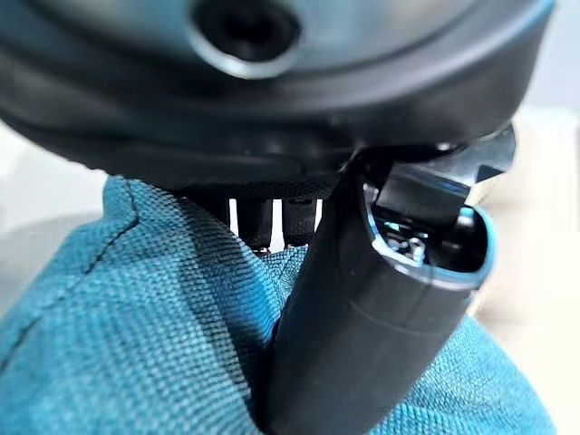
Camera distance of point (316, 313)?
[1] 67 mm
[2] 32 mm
[1] 67 mm
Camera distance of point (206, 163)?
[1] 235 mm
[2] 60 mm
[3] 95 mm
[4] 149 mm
[2] 60 mm
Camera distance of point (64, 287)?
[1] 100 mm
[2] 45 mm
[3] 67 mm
[3] 67 mm
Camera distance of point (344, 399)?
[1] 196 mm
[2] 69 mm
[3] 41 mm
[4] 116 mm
[2] 69 mm
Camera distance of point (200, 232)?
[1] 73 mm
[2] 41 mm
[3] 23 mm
[1] 73 mm
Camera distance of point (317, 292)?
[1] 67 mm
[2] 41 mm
[1] 67 mm
